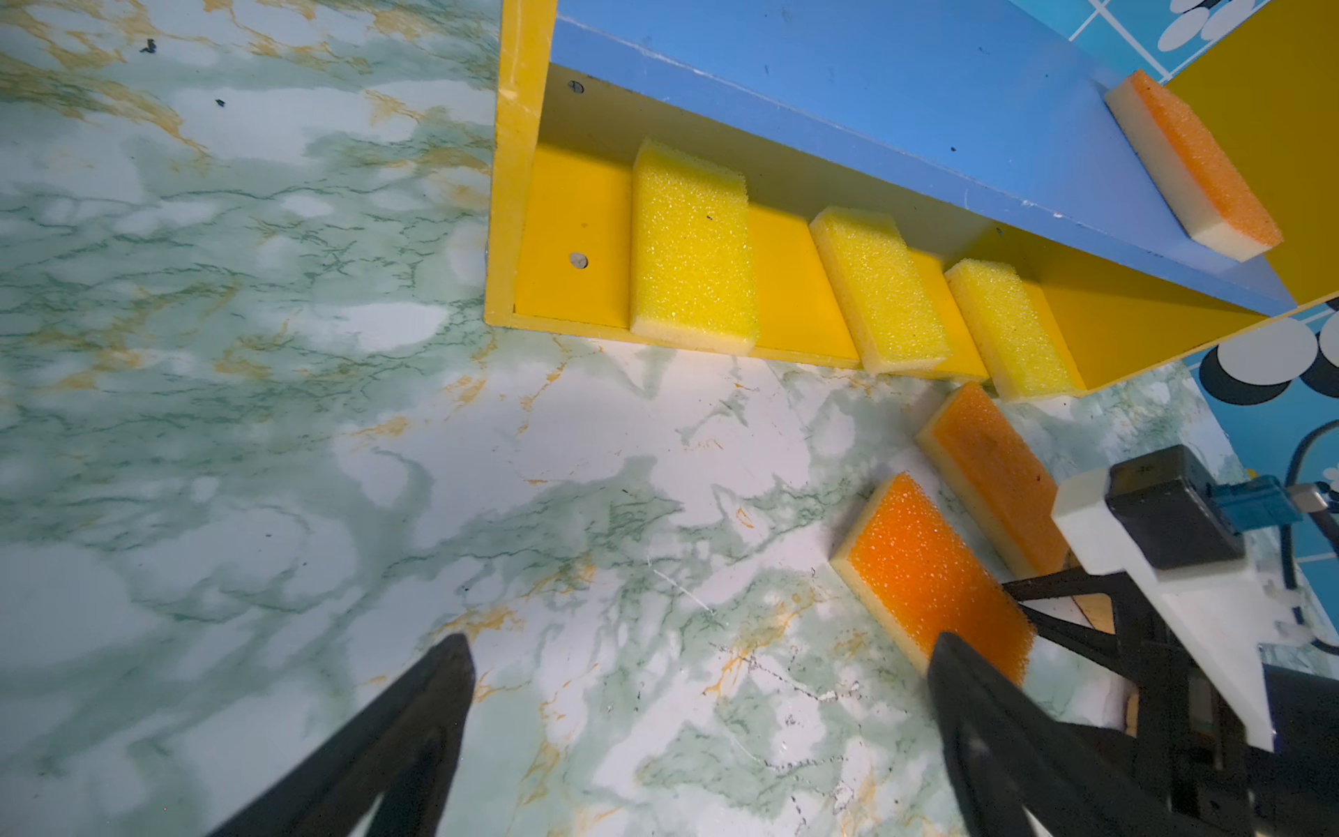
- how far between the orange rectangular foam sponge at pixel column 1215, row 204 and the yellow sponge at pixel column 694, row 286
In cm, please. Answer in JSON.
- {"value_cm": 30.2}
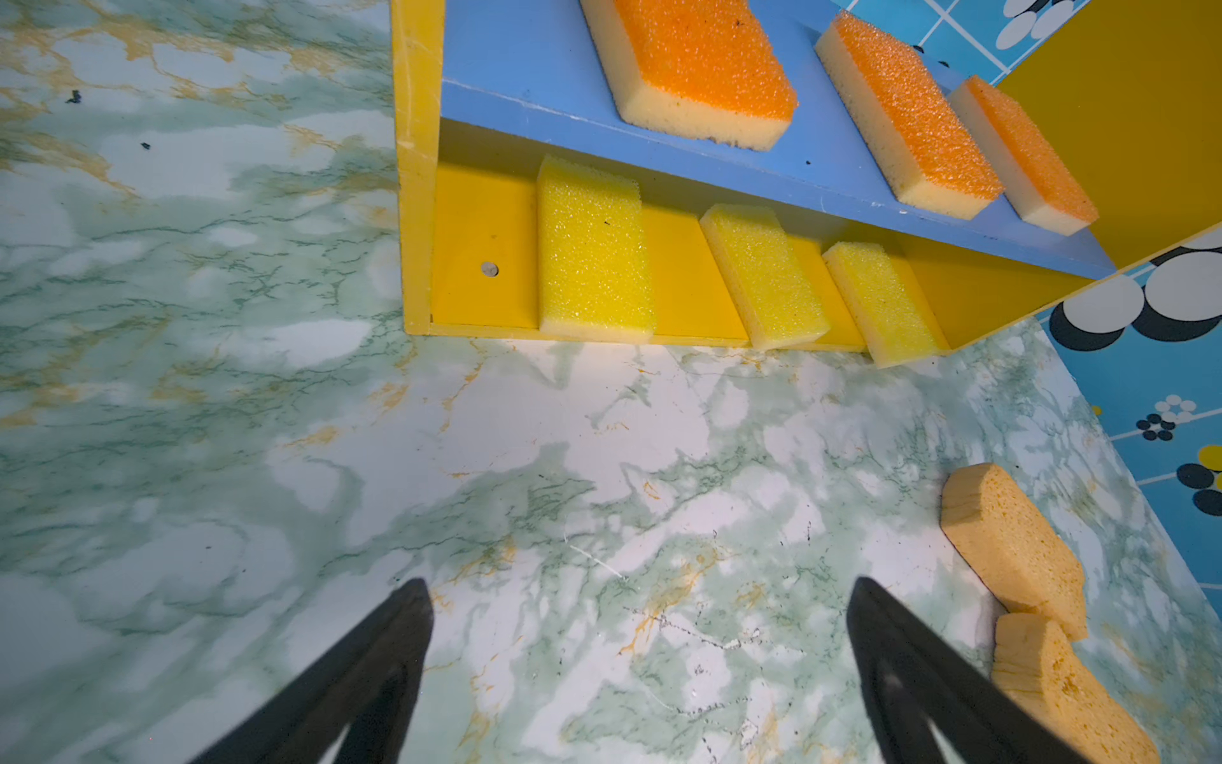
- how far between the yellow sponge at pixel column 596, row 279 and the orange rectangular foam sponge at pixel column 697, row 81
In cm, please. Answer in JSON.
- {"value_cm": 12.9}
